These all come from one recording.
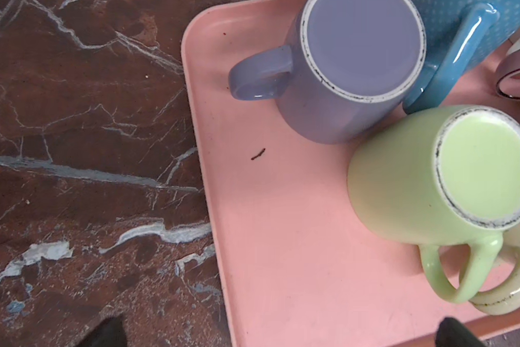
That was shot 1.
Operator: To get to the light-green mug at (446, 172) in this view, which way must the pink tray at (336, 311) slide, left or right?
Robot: right
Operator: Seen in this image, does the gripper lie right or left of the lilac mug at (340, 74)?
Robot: left
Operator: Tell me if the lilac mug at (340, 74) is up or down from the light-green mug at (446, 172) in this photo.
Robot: up
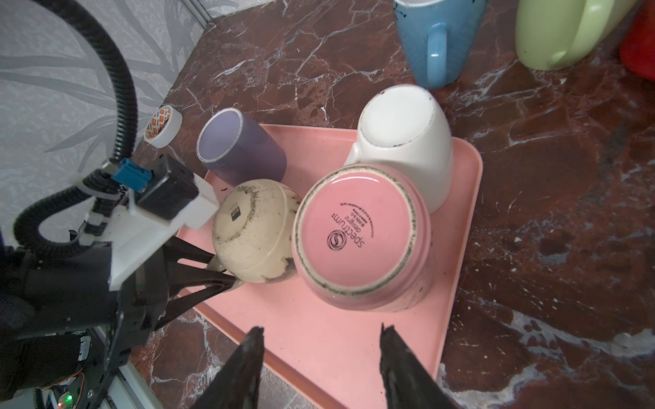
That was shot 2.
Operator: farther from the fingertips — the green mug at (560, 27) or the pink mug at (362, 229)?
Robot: the green mug
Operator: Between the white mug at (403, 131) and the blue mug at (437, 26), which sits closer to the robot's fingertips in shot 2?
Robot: the white mug
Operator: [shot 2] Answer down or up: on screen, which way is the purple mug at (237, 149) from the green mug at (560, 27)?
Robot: down
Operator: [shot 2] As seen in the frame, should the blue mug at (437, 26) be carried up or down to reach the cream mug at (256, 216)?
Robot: down
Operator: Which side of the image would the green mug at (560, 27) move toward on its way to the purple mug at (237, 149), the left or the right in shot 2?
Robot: left
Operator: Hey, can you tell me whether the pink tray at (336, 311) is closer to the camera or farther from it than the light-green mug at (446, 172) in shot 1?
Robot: farther
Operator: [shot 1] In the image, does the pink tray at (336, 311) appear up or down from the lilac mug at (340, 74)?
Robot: down
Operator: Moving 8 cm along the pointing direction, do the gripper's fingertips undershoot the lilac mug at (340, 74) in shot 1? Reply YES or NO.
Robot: YES
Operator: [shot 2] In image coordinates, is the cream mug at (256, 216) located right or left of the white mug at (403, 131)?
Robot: left
